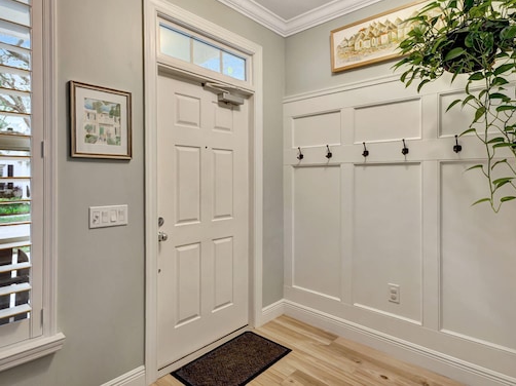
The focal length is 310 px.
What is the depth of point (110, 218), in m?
1.668
